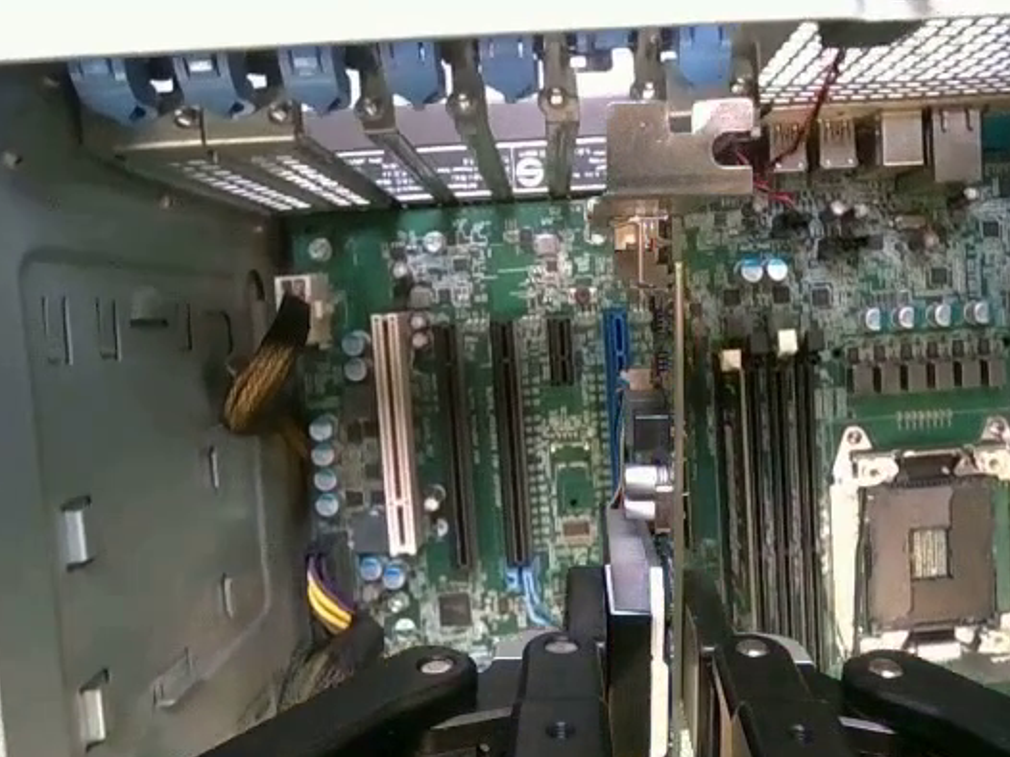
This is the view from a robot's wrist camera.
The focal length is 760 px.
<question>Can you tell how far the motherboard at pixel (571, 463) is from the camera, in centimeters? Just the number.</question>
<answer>28.1</answer>
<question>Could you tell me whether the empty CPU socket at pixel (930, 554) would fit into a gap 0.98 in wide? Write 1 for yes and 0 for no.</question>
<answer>0</answer>
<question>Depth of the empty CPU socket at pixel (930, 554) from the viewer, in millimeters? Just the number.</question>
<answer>287</answer>
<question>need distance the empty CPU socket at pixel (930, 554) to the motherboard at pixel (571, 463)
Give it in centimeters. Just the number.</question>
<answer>14.2</answer>
